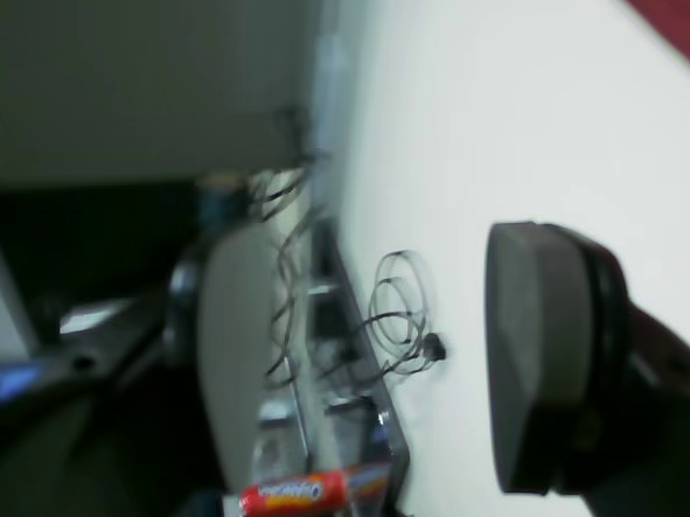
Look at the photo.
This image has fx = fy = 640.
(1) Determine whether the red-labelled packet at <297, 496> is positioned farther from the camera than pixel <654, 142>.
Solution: Yes.
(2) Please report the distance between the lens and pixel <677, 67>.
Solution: 23.5 centimetres.
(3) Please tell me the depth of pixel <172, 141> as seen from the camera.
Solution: 90.6 centimetres.
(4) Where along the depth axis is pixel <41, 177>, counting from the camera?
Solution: 91.2 centimetres.
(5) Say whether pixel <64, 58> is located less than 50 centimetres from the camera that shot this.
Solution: No.
